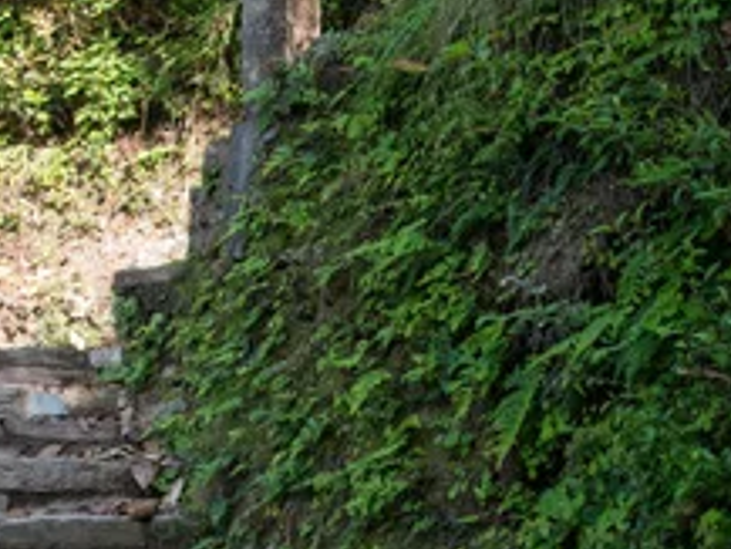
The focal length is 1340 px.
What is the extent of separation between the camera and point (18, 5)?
950cm

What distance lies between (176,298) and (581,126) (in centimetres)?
255

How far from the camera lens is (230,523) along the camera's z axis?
174 inches

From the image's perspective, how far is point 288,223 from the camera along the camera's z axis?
16.0ft

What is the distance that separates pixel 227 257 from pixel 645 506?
2.65 m

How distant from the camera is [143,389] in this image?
545cm

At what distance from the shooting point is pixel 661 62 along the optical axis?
11.8 ft

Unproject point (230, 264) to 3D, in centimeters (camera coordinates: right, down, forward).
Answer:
(-52, -3, 521)

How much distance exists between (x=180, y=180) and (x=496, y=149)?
5192mm

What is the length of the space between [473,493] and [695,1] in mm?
1380

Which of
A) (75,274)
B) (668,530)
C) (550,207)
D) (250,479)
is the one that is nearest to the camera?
(668,530)

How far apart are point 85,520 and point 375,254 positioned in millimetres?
1374

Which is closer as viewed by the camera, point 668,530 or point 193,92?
point 668,530

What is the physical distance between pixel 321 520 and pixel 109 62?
5764 mm

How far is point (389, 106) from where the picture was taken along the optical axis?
4538 mm

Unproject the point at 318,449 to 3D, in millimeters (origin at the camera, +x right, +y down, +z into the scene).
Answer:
(-146, 543, 4105)

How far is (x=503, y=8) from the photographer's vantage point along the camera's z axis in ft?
13.3

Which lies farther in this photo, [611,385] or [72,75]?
[72,75]

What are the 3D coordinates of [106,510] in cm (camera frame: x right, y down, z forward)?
(-92, 83, 466)

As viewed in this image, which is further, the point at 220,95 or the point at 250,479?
the point at 220,95

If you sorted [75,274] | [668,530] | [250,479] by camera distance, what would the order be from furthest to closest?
[75,274], [250,479], [668,530]

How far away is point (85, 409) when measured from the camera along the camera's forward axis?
5.42 meters

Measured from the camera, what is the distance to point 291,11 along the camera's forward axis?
575 cm
